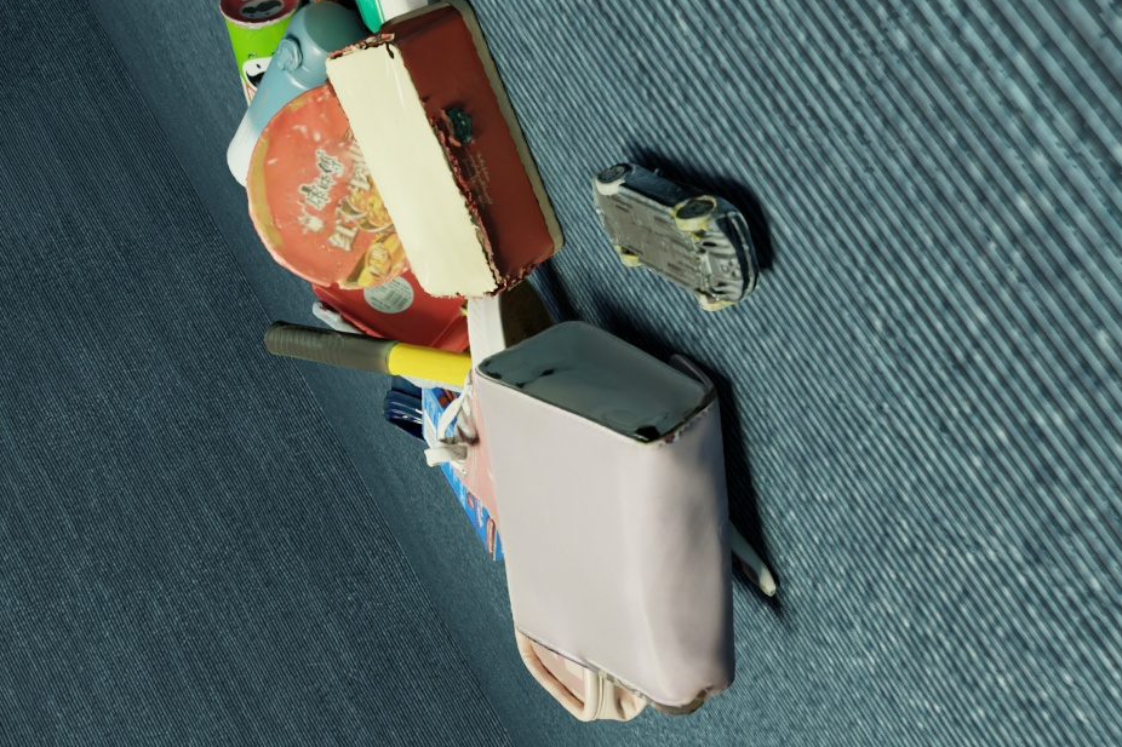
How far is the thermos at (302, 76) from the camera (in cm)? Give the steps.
Edges: (352, 11), (227, 163)
Actual size across the view ≈ 16.0 cm
Size in pixels = √((352 − 227)² + (163 − 11)²) = 197 px
Focal length ≈ 1110 px
Depth = focal length × actual size ÷ size in pixels = 1110 × 16.0 ÷ 197 = 90.2 cm
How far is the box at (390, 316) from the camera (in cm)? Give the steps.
Edges: (312, 289), (466, 320)
Actual size across the view ≈ 14.3 cm
Size in pixels = √((466 − 312)² + (320 − 289)²) = 157 px
Depth = focal length × actual size ÷ size in pixels = 1110 × 14.3 ÷ 157 = 101.1 cm
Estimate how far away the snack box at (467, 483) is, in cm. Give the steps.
Edges: (457, 391), (495, 560)
Actual size across the view ≈ 15.5 cm
Size in pixels = √((495 − 457)² + (560 − 391)²) = 173 px
Depth = focal length × actual size ÷ size in pixels = 1110 × 15.5 ÷ 173 = 99.5 cm
